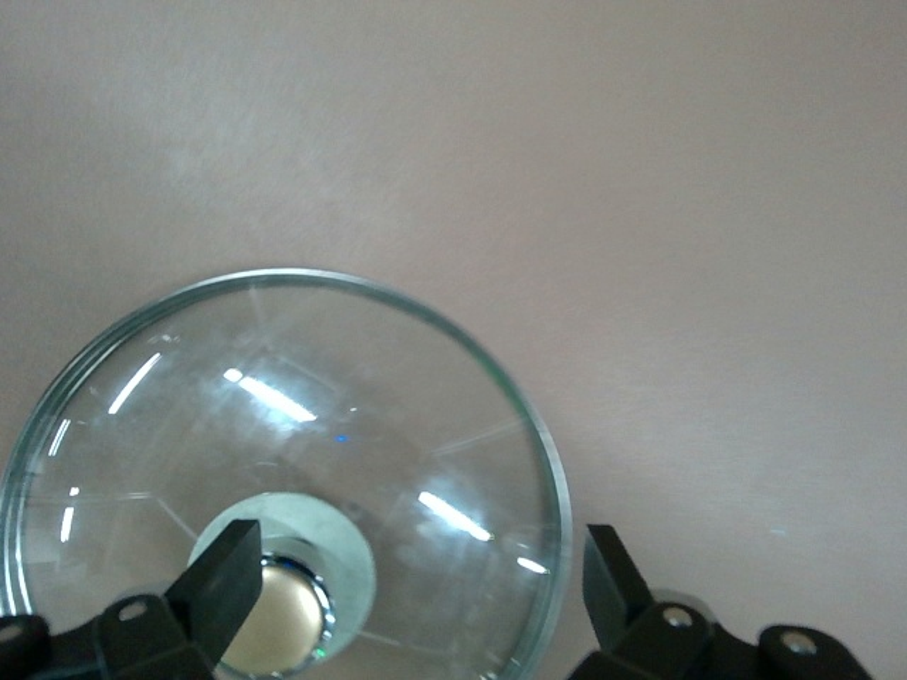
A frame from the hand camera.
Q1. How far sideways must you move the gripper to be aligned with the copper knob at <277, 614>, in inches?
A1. Laterally, the copper knob at <277, 614> lies away from the gripper tips by 2.0 in left.

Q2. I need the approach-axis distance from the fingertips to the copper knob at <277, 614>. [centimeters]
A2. Looking down the gripper's axis, the fingertips are behind the copper knob at <277, 614> by 1.7 cm.

